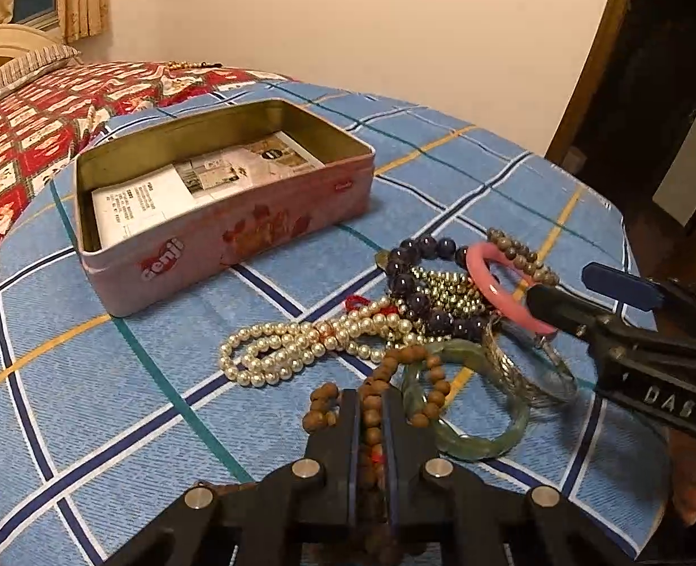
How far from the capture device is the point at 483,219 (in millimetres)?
268

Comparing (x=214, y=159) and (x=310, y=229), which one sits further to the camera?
(x=214, y=159)

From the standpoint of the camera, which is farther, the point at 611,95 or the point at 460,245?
the point at 611,95

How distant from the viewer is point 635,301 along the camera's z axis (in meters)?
0.155

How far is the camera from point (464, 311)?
18.3 cm

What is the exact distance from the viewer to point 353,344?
17.0 cm

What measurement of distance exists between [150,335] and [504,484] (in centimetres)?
18.8

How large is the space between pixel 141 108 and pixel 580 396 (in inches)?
21.85

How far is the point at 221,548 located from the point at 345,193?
21.1 cm

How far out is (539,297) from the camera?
14.9 centimetres

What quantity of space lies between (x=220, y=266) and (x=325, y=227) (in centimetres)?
7.8

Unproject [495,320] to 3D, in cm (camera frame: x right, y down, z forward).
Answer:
(8.0, 2.0, 17.7)

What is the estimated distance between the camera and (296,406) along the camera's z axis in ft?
0.479

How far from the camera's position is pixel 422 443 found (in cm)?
8.7

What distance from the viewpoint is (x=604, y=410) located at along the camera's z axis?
5.74 inches

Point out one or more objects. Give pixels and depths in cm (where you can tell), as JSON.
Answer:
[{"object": "open pink tin", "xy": [228, 214], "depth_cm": 17.8}, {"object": "pearl necklace", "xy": [296, 349]}, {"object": "green jade bangle", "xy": [477, 428]}, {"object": "blue checked bedspread", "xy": [98, 417], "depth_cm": 12.0}]

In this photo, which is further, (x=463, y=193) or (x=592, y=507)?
(x=463, y=193)

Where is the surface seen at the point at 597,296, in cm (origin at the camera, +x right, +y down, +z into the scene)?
(18.9, 0.6, 21.5)
